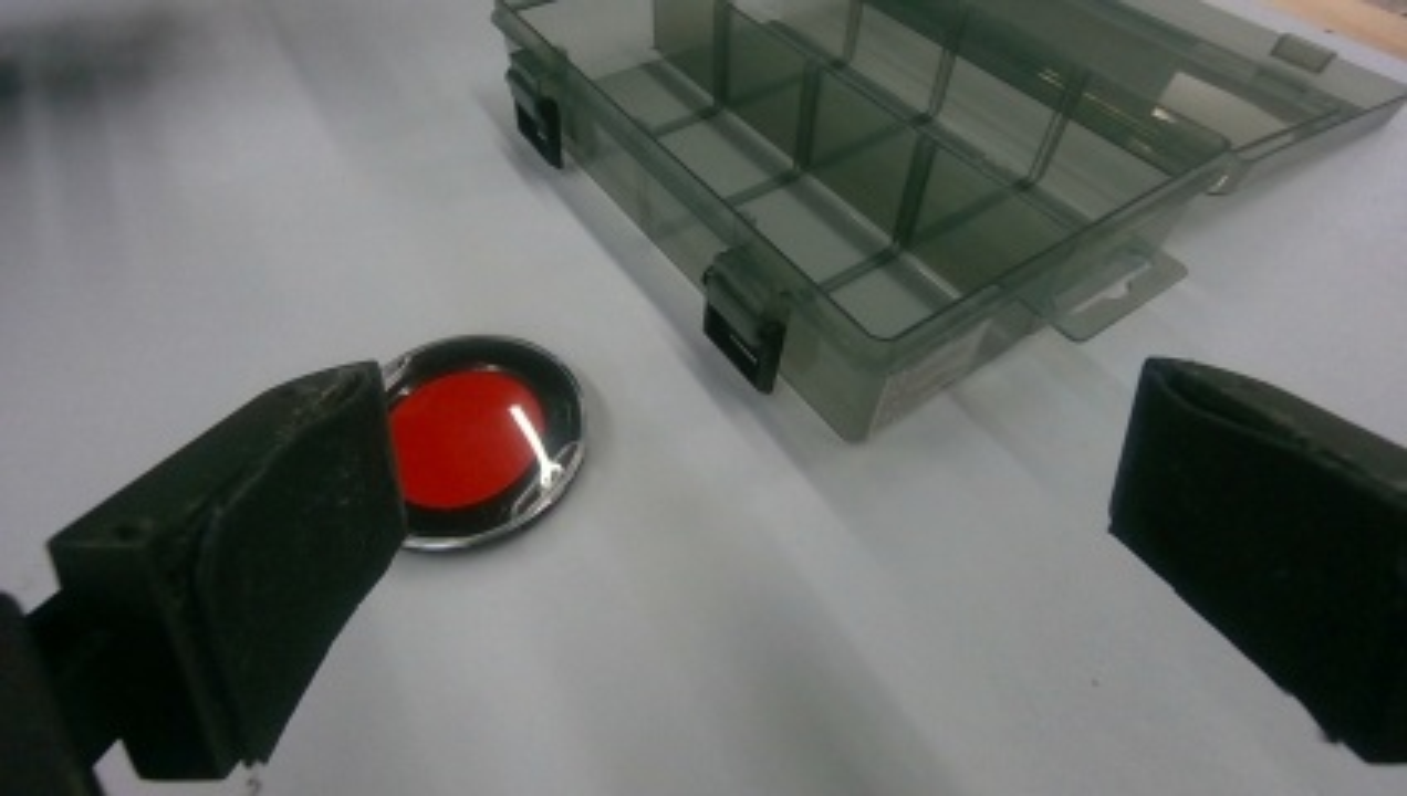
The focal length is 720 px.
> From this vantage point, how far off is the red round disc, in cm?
~17.6 cm
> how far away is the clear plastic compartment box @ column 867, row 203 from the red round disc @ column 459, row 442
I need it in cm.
~14.3 cm
